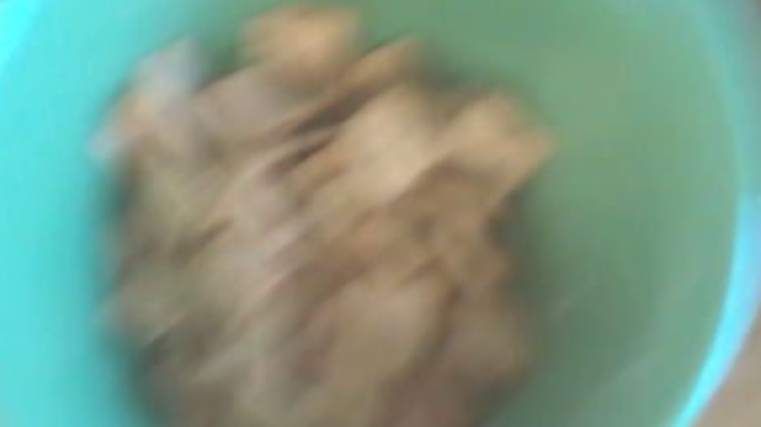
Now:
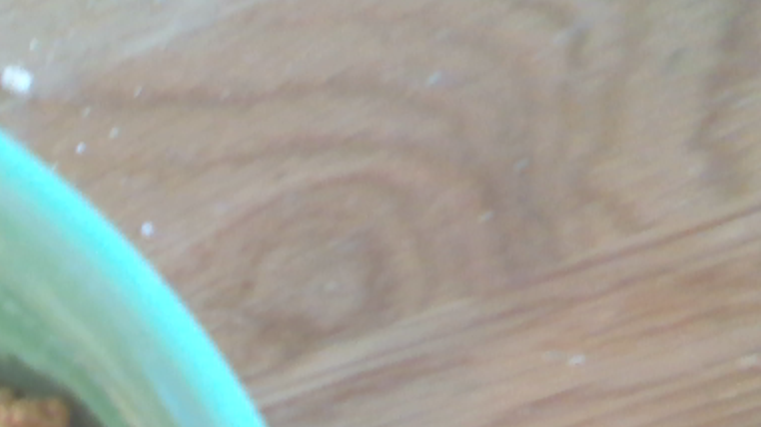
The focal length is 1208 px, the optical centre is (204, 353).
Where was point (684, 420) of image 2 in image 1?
out of view
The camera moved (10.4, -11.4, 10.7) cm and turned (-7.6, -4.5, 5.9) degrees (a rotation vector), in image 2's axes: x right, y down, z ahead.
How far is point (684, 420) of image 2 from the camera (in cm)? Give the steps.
Match in image 1: out of view, so can't triangulate
Depth by eye: about 16.2 cm
